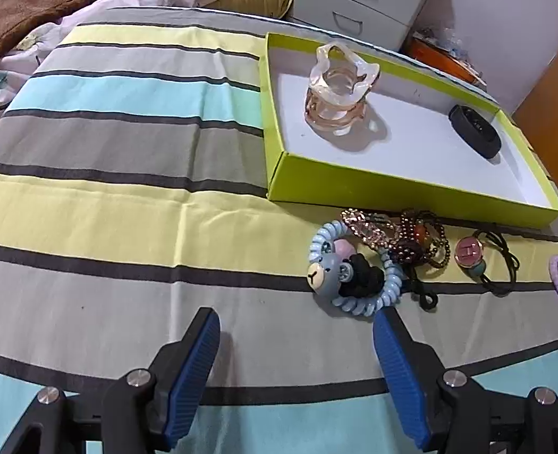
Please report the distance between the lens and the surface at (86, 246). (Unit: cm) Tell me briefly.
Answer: The surface at (86, 246) is at a depth of 13.2 cm.
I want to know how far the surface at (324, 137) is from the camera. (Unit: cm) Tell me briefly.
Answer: The surface at (324, 137) appears at a camera distance of 21.2 cm.
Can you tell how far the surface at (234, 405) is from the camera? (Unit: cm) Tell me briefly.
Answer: The surface at (234, 405) is at a depth of 11.3 cm.
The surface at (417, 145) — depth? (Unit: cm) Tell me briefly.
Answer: From the lens, the surface at (417, 145) is about 24.2 cm away.
